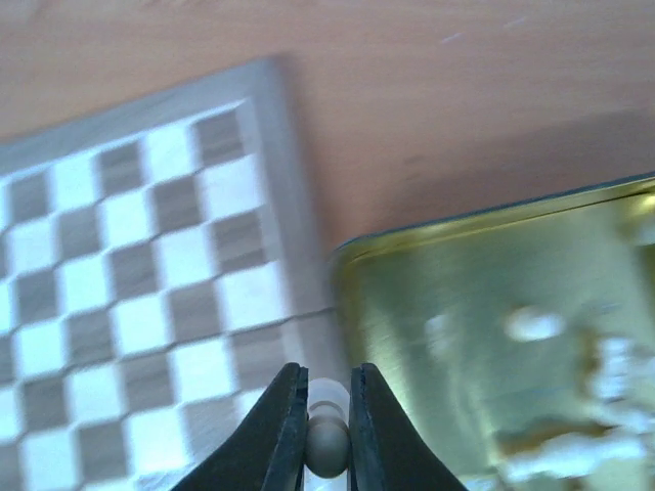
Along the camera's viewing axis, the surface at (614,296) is 19.2 centimeters out.
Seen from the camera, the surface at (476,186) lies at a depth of 21.4 centimeters.
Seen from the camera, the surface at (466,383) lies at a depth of 19.8 centimeters.
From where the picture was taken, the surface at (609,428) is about 17.9 centimeters away.
